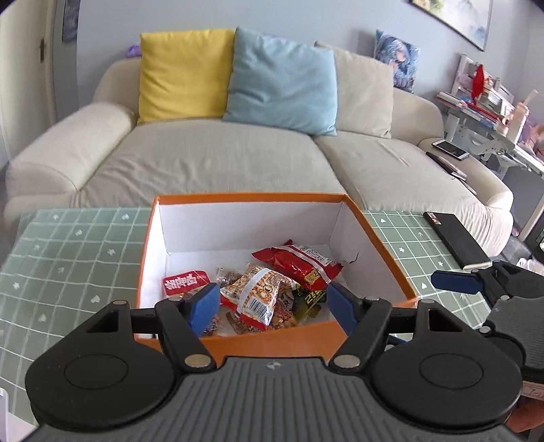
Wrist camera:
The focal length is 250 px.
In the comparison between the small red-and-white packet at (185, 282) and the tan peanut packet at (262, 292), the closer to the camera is the tan peanut packet.
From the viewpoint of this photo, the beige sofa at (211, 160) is 64.0 centimeters away.
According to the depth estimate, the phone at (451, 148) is 110.5 centimeters from the camera.
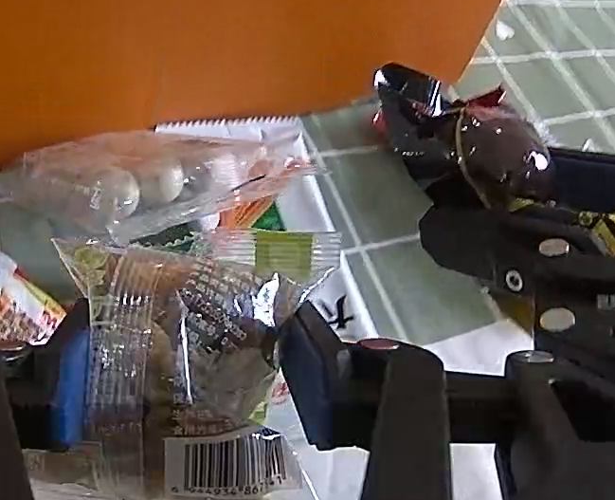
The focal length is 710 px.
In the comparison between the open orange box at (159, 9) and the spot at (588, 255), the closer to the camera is the spot at (588, 255).
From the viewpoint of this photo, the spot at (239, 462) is 12.7 centimeters away.
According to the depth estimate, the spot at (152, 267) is 13.4 centimeters from the camera.
